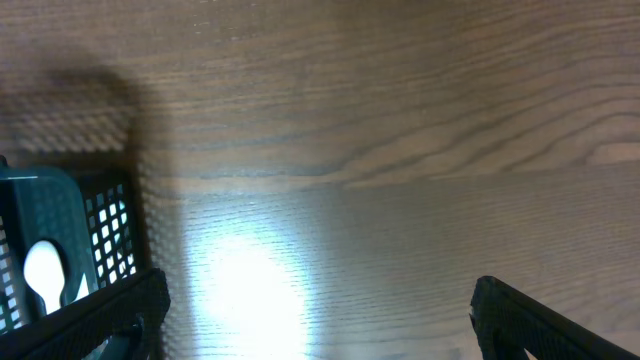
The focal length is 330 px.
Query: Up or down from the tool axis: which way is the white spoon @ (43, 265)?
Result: Shift down.
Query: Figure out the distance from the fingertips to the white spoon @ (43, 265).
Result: Looks like 31.7 centimetres.
